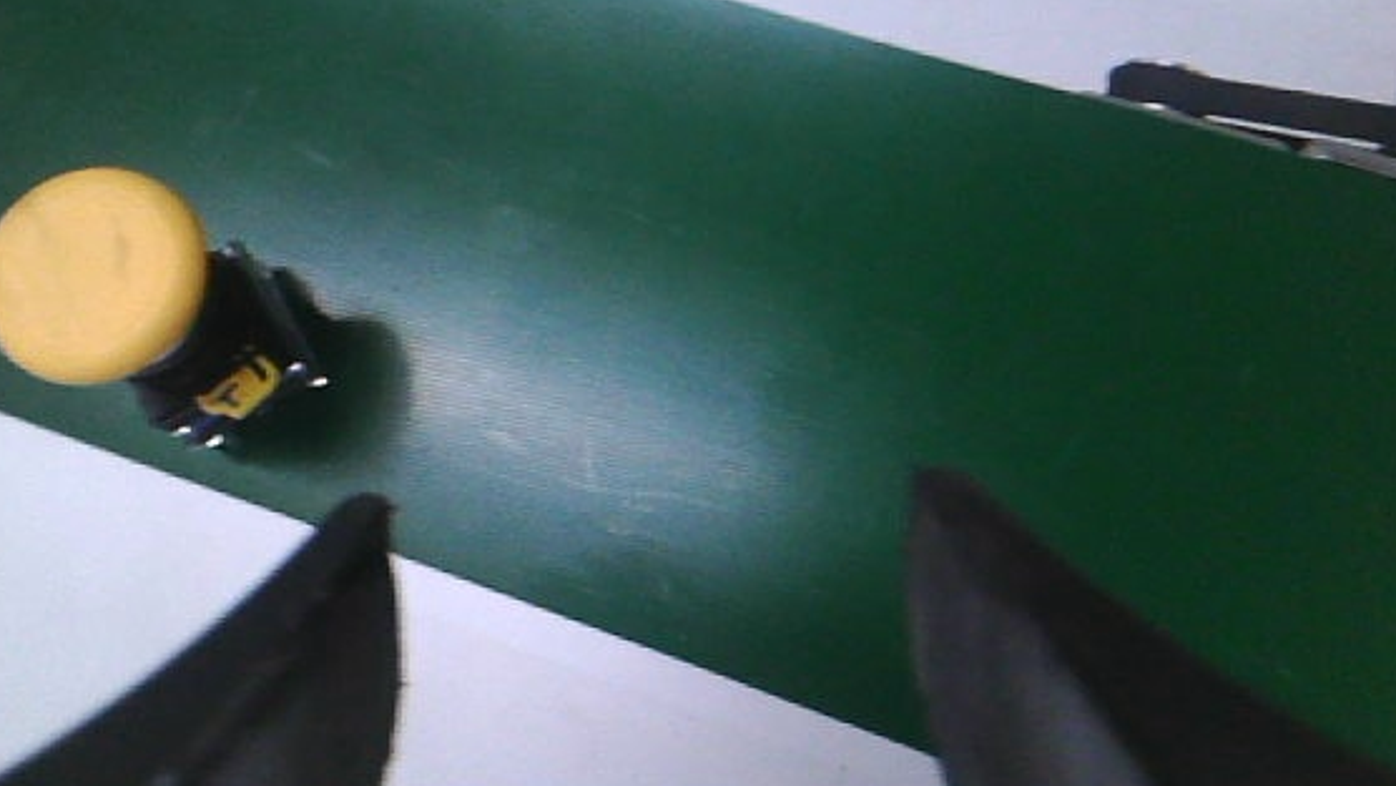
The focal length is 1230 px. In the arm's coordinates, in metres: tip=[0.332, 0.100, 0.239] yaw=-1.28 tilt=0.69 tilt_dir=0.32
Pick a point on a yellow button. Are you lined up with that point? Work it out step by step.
Yellow button: pixel (91, 269)
Going straight down, the gripper lands at: (693, 626)
Gap right in the image ~ -0.096 m
Gap up in the image ~ 0.057 m
Image right, in the arm's axes = (cos(yaw), sin(yaw)) = (cos(-1.28), sin(-1.28)) = (0.287, -0.958)
Image up, in the arm's axes = (-sin(yaw), cos(yaw)) = (0.958, 0.287)
Move = gap right * image right + gap up * image up = -0.096 * (0.287, -0.958) + 0.057 * (0.958, 0.287) = (0.027, 0.108) m
Goal = tip + move = (0.332, 0.100) + (0.027, 0.108) = (0.359, 0.208) m
Length of the move = sqrt(0.027**2 + 0.108**2) = 0.111 m
Lined up (within 0.02 m)? 0.111 >= 0.02, so no
